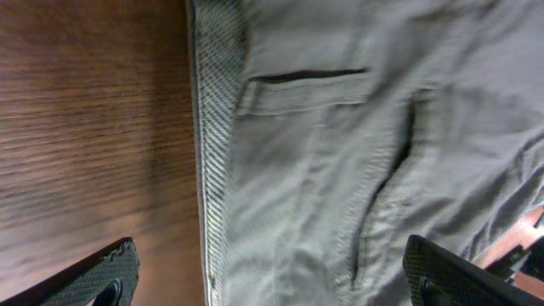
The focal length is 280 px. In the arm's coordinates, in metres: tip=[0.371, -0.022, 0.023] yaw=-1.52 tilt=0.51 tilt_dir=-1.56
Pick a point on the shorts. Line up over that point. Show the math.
Shorts: at (357, 153)
Spot straight below the gripper: (230, 195)
Error right in the picture ≈ 0.079 m
Error up in the picture ≈ 0.002 m
Picture right, in the arm's axes = (cos(yaw), sin(yaw)) = (cos(-1.52), sin(-1.52)) = (0.051, -0.999)
Picture up, in the arm's axes = (-sin(yaw), cos(yaw)) = (0.999, 0.051)
Move = error right * picture right + error up * picture up = 0.079 * (0.051, -0.999) + 0.002 * (0.999, 0.051) = (0.006, -0.079) m
Target = tip + move = (0.371, -0.022) + (0.006, -0.079) = (0.377, -0.101) m
Distance to move = sqrt(0.006^2 + (-0.079)^2) = 0.079 m
Lined up already (within 0.02 m)? 0.079 >= 0.02, so no
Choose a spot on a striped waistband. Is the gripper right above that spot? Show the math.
Striped waistband: at (216, 127)
Spot straight below the gripper: (230, 195)
Error right in the picture ≈ -0.003 m
Error up in the picture ≈ 0.033 m
Picture right, in the arm's axes = (cos(yaw), sin(yaw)) = (cos(-1.52), sin(-1.52)) = (0.051, -0.999)
Picture up, in the arm's axes = (-sin(yaw), cos(yaw)) = (0.999, 0.051)
Move = error right * picture right + error up * picture up = -0.003 * (0.051, -0.999) + 0.033 * (0.999, 0.051) = (0.033, 0.005) m
Target = tip + move = (0.371, -0.022) + (0.033, 0.005) = (0.404, -0.017) m
Distance to move = sqrt(0.033^2 + 0.005^2) = 0.033 m
Lined up (within 0.02 m)? 0.033 >= 0.02, so no
